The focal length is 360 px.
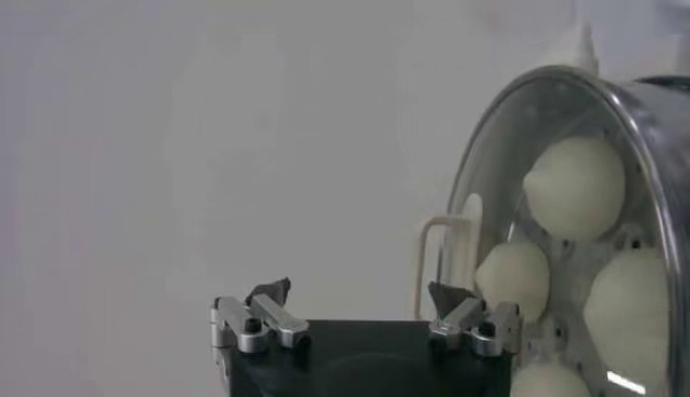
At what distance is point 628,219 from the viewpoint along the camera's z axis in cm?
24.3

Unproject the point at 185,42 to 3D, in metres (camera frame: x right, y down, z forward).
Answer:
(-0.250, -0.244, 0.547)

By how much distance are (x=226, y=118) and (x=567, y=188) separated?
0.470 meters

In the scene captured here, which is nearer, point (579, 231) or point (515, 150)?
point (579, 231)

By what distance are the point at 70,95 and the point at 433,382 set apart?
67.5 centimetres

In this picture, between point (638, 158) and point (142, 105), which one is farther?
point (142, 105)

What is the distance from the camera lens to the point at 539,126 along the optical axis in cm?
30.5

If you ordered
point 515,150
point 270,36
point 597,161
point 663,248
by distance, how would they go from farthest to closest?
point 270,36 → point 515,150 → point 597,161 → point 663,248

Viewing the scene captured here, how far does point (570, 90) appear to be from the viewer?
0.255m

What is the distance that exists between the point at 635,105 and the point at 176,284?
0.586 metres

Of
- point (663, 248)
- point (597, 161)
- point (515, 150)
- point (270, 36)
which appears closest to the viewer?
point (663, 248)

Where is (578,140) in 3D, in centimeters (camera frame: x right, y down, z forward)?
(18.0, -4.6, 27.2)

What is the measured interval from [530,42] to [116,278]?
29.43 inches

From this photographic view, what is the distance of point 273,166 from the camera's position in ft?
1.804

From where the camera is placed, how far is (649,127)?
163 millimetres

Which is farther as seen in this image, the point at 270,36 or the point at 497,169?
the point at 270,36

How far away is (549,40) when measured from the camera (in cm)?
54.7

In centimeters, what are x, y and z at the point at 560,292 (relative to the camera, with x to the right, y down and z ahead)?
(18.2, 7.9, 30.0)

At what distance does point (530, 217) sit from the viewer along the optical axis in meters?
0.348

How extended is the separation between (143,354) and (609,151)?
0.654m

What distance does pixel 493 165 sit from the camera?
34.4cm

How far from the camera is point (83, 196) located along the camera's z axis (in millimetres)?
557

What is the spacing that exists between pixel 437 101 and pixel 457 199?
0.757ft
